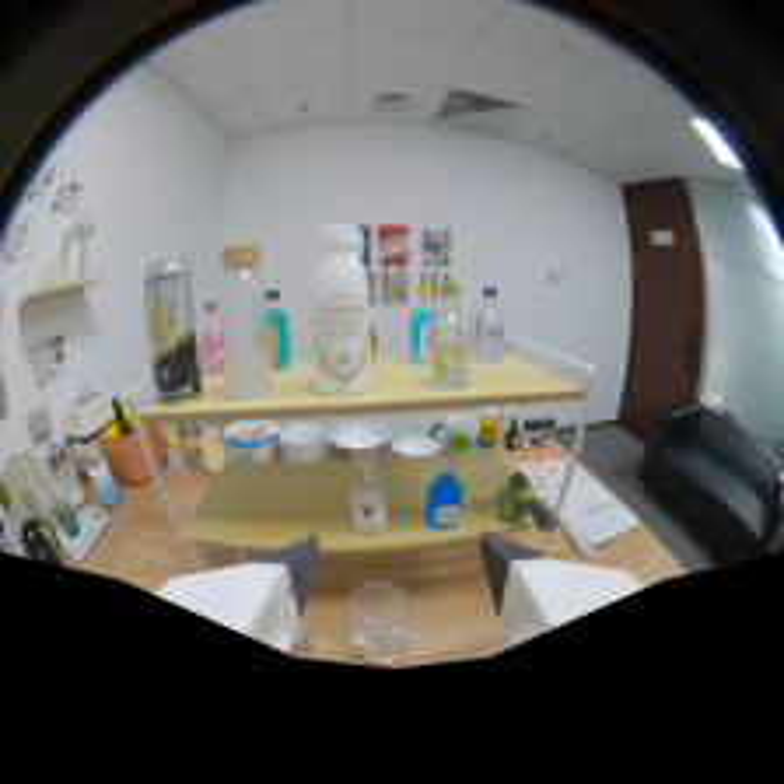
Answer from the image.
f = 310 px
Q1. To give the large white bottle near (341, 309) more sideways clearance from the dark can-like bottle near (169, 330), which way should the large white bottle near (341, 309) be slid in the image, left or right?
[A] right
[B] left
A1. A

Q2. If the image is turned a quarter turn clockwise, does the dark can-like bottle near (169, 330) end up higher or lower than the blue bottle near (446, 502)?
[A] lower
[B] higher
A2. B

